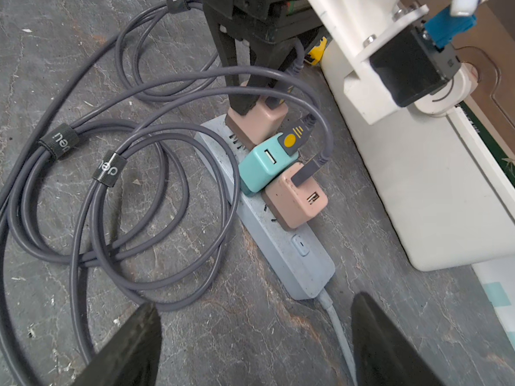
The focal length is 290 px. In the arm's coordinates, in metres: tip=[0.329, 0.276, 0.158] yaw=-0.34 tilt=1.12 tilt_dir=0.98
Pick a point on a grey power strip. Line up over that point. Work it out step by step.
Grey power strip: pixel (286, 250)
Going straight down, the gripper lands at: (156, 348)
Gap right in the picture ≈ 0.091 m
Gap up in the picture ≈ 0.069 m
Picture right, in the arm's axes = (cos(yaw), sin(yaw)) = (cos(-0.34), sin(-0.34)) = (0.943, -0.333)
Picture up, in the arm's axes = (-sin(yaw), cos(yaw)) = (0.333, 0.943)
Move = gap right * picture right + gap up * picture up = 0.091 * (0.943, -0.333) + 0.069 * (0.333, 0.943) = (0.109, 0.035) m
New position = tip + move = (0.329, 0.276) + (0.109, 0.035) = (0.438, 0.311) m
Length of the move = sqrt(0.109^2 + 0.035^2) = 0.114 m
Lined up before the move (within 0.02 m)? 0.114 >= 0.02, so no
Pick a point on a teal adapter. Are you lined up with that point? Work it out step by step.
Teal adapter: pixel (261, 166)
Going straight down, the gripper lands at: (156, 348)
Gap right in the picture ≈ 0.044 m
Gap up in the picture ≈ 0.111 m
Picture right, in the arm's axes = (cos(yaw), sin(yaw)) = (cos(-0.34), sin(-0.34)) = (0.943, -0.333)
Picture up, in the arm's axes = (-sin(yaw), cos(yaw)) = (0.333, 0.943)
Move = gap right * picture right + gap up * picture up = 0.044 * (0.943, -0.333) + 0.111 * (0.333, 0.943) = (0.078, 0.090) m
New position = tip + move = (0.329, 0.276) + (0.078, 0.090) = (0.407, 0.366) m
Length of the move = sqrt(0.078^2 + 0.090^2) = 0.119 m
Lined up (within 0.02 m)? 0.119 >= 0.02, so no
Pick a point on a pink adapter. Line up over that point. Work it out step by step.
Pink adapter: pixel (294, 198)
Going straight down, the gripper lands at: (156, 348)
Gap right in the picture ≈ 0.072 m
Gap up in the picture ≈ 0.092 m
Picture right, in the arm's axes = (cos(yaw), sin(yaw)) = (cos(-0.34), sin(-0.34)) = (0.943, -0.333)
Picture up, in the arm's axes = (-sin(yaw), cos(yaw)) = (0.333, 0.943)
Move = gap right * picture right + gap up * picture up = 0.072 * (0.943, -0.333) + 0.092 * (0.333, 0.943) = (0.099, 0.063) m
New position = tip + move = (0.329, 0.276) + (0.099, 0.063) = (0.428, 0.339) m
Length of the move = sqrt(0.099^2 + 0.063^2) = 0.117 m
Lined up before the move (within 0.02 m)? 0.117 >= 0.02, so no
